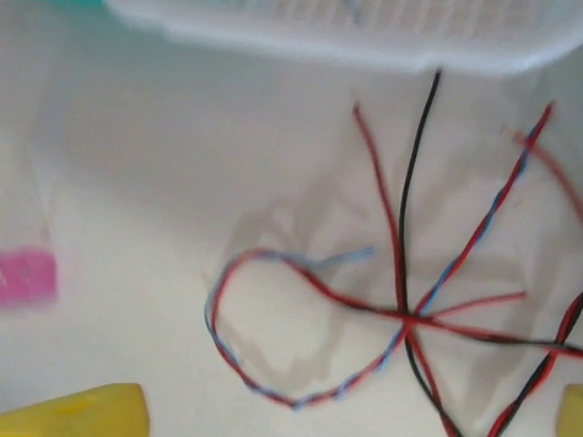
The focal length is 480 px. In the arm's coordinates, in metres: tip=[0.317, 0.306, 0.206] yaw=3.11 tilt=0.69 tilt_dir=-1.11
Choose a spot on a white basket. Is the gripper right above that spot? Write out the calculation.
White basket: pixel (497, 9)
Where the gripper would land: (474, 340)
Error right in the image ≈ 0.020 m
Error up in the image ≈ 0.189 m
Image right, in the arm's axes = (cos(yaw), sin(yaw)) = (cos(3.11), sin(3.11)) = (-1.000, 0.032)
Image up, in the arm's axes = (-sin(yaw), cos(yaw)) = (-0.032, -1.000)
Move = error right × image right + error up × image up = 0.020 × (-1.000, 0.032) + 0.189 × (-0.032, -1.000) = (-0.026, -0.188) m
Target = tip + move = (0.317, 0.306) + (-0.026, -0.188) = (0.291, 0.118) m
Length of the move = √((-0.026)² + (-0.188)²) = 0.190 m
Lined up (within 0.02 m)? 0.190 ≥ 0.02, so no
